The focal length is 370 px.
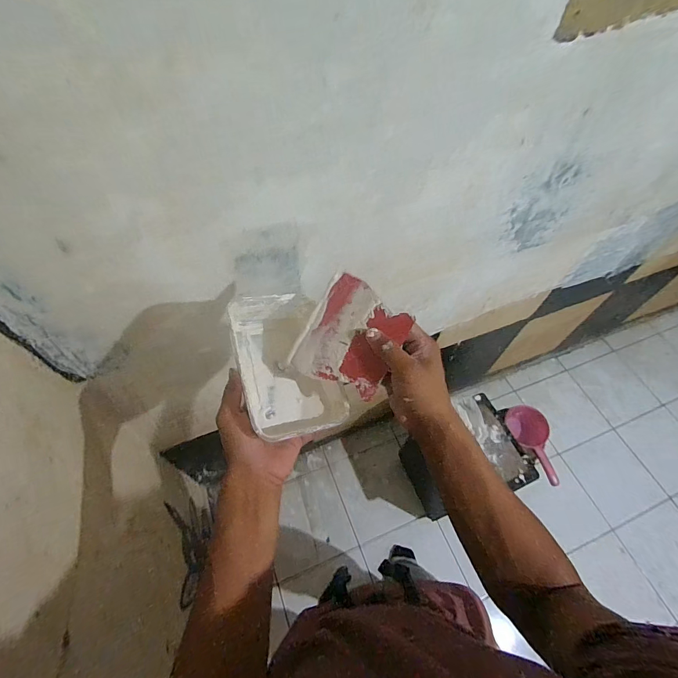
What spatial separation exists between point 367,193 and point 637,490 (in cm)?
156.3

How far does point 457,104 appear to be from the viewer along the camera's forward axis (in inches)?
18.21

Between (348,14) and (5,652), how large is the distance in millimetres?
649

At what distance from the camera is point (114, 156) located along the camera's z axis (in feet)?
1.180

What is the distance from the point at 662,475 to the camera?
140.4cm

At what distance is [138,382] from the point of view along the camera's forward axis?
2.183ft

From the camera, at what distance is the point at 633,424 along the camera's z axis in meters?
1.509

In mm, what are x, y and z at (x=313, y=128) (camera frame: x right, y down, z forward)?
(-29, -236, 412)

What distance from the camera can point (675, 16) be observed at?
0.478m

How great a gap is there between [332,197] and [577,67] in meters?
0.362

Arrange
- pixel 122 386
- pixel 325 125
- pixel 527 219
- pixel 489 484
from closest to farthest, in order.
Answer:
pixel 489 484 → pixel 325 125 → pixel 122 386 → pixel 527 219

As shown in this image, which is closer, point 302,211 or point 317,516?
point 302,211

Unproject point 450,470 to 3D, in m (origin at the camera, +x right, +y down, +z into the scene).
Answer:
(0.116, 0.137, 0.385)

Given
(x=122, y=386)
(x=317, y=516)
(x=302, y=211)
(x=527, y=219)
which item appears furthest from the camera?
(x=317, y=516)

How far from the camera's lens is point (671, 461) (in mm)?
1441

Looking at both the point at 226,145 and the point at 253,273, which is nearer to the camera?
the point at 226,145

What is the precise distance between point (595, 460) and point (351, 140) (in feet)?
5.100

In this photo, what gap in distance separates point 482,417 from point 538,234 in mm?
524

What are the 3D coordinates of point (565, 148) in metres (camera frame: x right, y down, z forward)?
(0.369, -0.311, 0.600)

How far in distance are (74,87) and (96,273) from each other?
0.692 ft

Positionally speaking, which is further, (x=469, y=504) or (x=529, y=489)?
(x=529, y=489)

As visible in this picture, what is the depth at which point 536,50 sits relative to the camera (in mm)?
440

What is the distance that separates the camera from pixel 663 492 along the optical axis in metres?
1.369
